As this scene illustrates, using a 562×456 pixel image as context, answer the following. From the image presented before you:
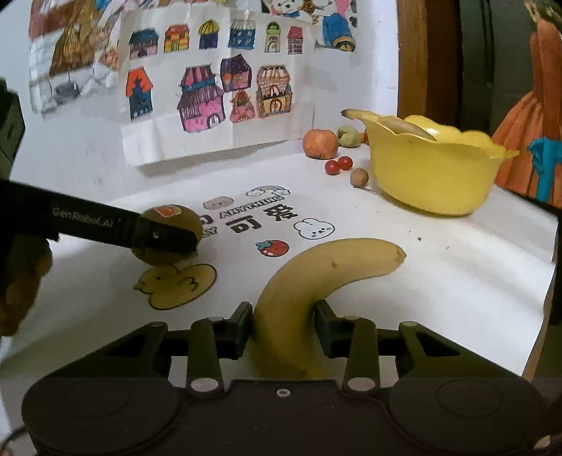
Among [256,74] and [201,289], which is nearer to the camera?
[201,289]

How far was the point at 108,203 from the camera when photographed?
35.8 centimetres

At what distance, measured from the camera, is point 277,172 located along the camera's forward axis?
0.44m

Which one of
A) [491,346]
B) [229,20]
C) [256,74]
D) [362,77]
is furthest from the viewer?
[362,77]

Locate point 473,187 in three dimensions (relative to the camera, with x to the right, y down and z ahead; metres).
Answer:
(0.208, -0.048, 0.233)

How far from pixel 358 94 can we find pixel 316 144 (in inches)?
9.33

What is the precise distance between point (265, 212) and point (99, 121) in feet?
0.95

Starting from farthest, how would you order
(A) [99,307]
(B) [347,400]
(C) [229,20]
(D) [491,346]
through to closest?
(C) [229,20], (A) [99,307], (D) [491,346], (B) [347,400]

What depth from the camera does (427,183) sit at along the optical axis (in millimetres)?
252

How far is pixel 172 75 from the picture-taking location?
0.34 metres

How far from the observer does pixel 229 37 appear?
1.166 ft

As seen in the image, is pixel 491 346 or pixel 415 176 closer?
pixel 491 346

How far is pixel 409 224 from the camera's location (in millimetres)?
278

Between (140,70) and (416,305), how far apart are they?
17.78 inches

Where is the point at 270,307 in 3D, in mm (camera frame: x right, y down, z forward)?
(-5, 38, 123)

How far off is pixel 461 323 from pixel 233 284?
0.18 meters

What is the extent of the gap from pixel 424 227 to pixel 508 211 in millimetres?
207

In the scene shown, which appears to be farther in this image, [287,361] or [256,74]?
[256,74]

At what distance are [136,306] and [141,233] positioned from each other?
82 millimetres

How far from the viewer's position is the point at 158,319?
0.17 metres

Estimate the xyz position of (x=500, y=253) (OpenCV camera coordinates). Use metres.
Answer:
(0.237, 0.024, 0.216)

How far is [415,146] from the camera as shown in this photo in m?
0.23

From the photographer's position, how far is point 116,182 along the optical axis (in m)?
0.36
